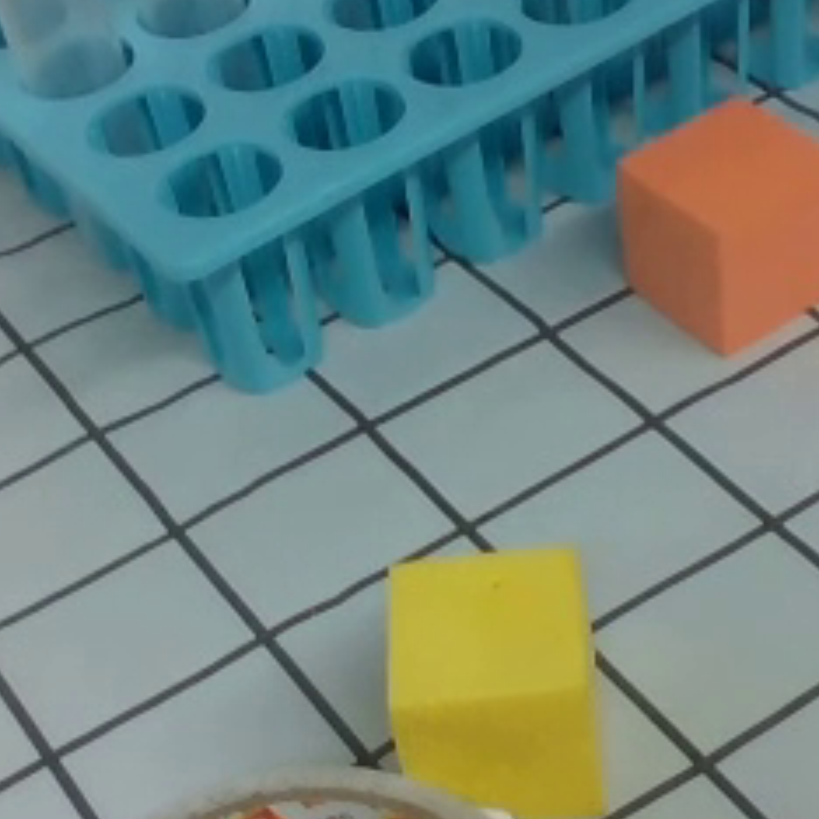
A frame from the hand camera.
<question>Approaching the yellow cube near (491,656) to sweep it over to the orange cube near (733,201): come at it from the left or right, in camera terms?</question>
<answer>left</answer>
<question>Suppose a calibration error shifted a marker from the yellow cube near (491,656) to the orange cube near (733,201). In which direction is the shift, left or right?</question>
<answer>right</answer>
